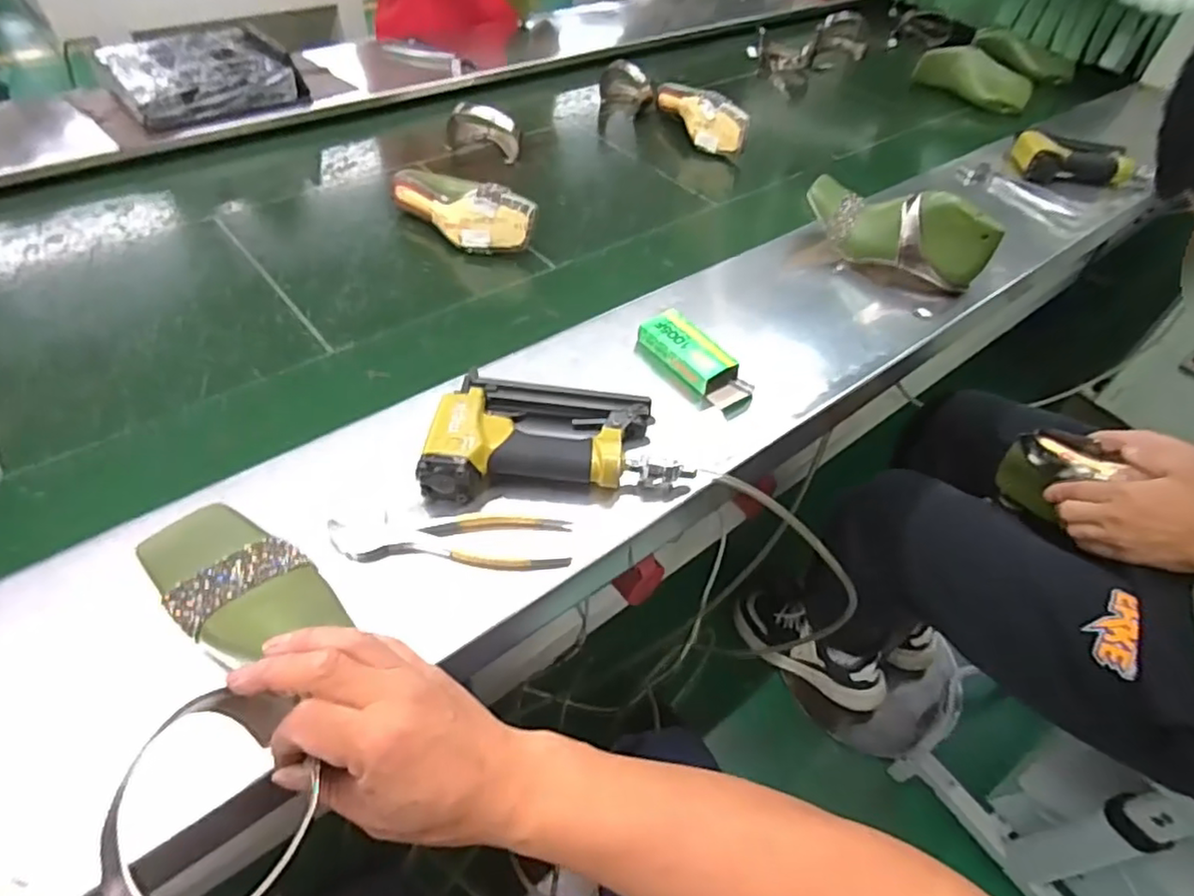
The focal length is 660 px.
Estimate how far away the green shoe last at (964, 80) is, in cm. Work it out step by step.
Edges: (921, 56), (1029, 99)
Actual span: about 25.7 cm
Apparent span = sqrt((1029 - 921)^2 + (99 - 56)^2) = 116 px
Depth = focal length * actual span / apparent span = 660 * 25.7 / 116 = 146.2 cm
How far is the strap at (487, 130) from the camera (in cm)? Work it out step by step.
Edges: (447, 122), (520, 140)
Actual span: about 12.2 cm
Apparent span = sqrt((520 - 447)^2 + (140 - 122)^2) = 75 px
Depth = focal length * actual span / apparent span = 660 * 12.2 / 75 = 107.4 cm
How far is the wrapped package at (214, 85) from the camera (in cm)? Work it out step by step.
Edges: (107, 88), (290, 55)
Actual span: about 29.6 cm
Apparent span = sqrt((290 - 107)^2 + (88 - 55)^2) = 186 px
Depth = focal length * actual span / apparent span = 660 * 29.6 / 186 = 105.0 cm
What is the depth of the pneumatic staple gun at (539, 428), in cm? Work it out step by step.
Edges: (423, 494), (694, 470)
Actual span: about 24.8 cm
Apparent span = sqrt((694 - 423)^2 + (494 - 470)^2) = 272 px
Depth = focal length * actual span / apparent span = 660 * 24.8 / 272 = 60.2 cm
